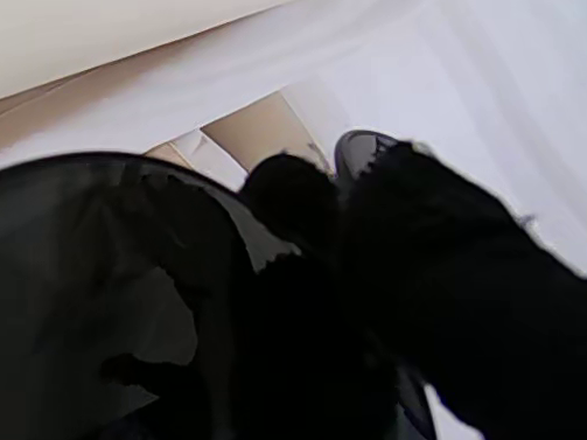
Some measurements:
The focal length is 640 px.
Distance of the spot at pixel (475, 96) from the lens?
70.0 cm.
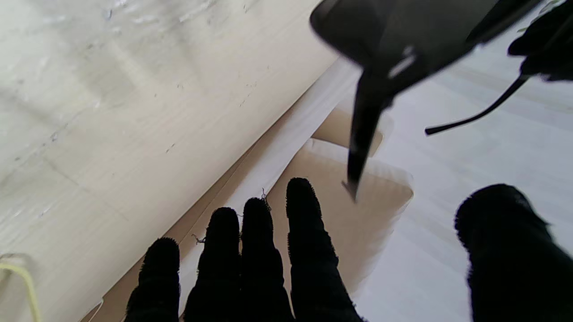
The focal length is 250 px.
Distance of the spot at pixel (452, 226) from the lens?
43.0 cm.
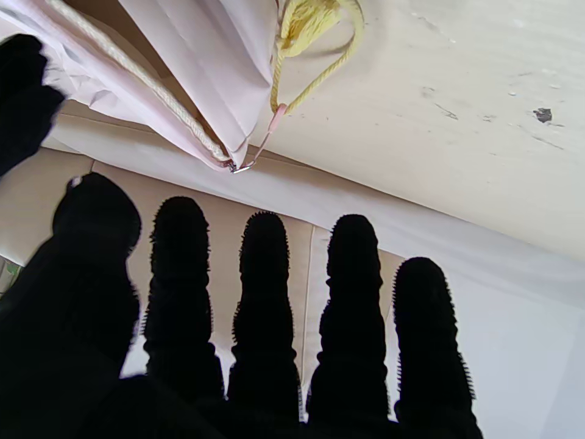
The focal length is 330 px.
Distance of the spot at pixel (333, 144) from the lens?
37.7 cm.
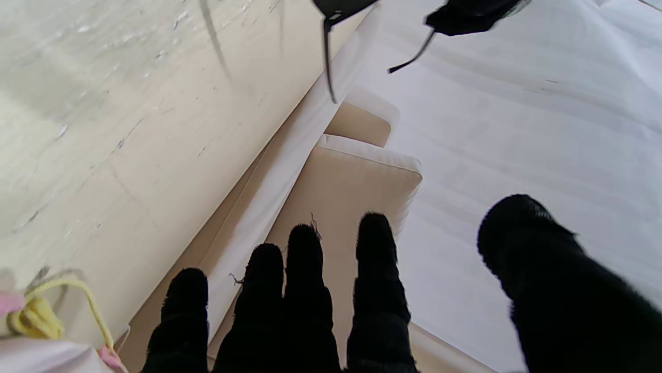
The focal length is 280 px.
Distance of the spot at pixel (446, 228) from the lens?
53.7 cm.
